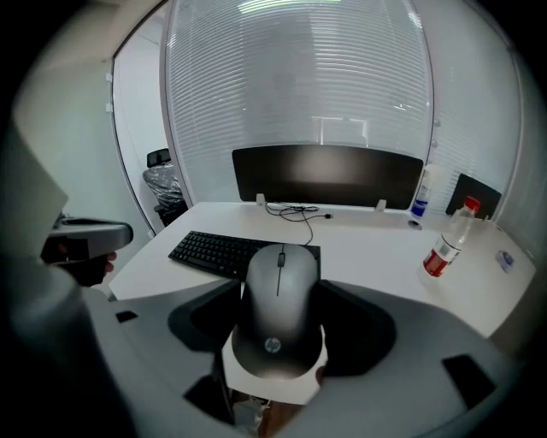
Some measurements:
The camera sees the grey mouse located at (280, 294) at a depth of 0.079 m.
The camera sees the spot at (348, 185) at a depth of 0.456 m.
The camera sees the spot at (280, 316) at a depth of 0.070 m.
The camera sees the spot at (351, 223) at a depth of 0.425 m.
The camera sees the spot at (299, 285) at a depth of 0.086 m.
The camera sees the spot at (280, 182) at a depth of 0.513 m.
